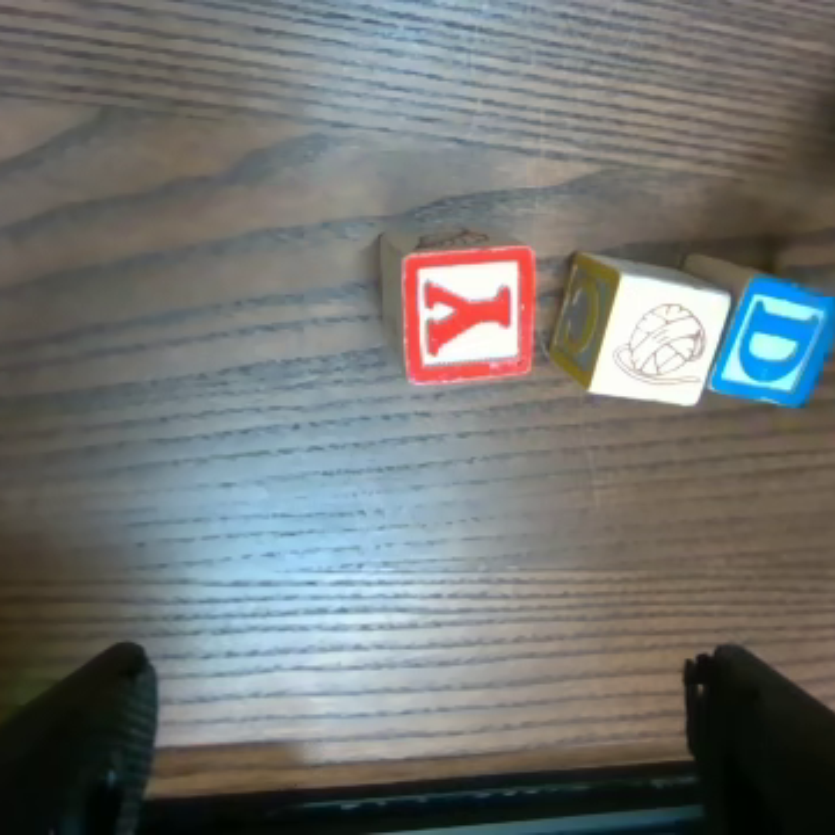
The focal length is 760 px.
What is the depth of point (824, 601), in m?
0.265
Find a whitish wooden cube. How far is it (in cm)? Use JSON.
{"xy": [643, 314], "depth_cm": 17.6}
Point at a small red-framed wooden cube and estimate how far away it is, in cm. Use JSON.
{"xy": [453, 274], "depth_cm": 16.4}
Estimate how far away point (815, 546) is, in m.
0.254
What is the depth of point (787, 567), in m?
0.256
